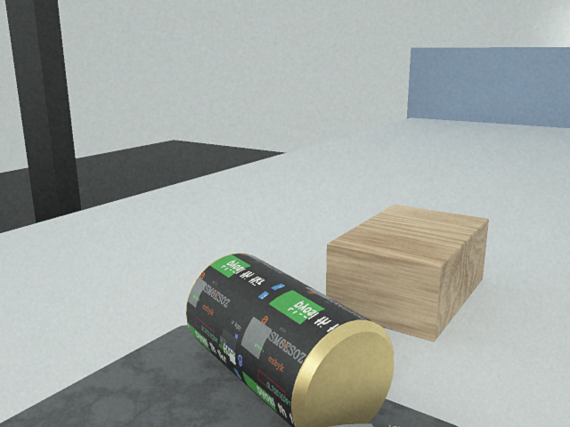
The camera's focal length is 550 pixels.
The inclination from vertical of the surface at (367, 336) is 1°.
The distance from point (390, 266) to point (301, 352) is 14.1 cm.
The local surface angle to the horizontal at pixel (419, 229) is 0°.
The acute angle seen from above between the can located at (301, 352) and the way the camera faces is 35°.
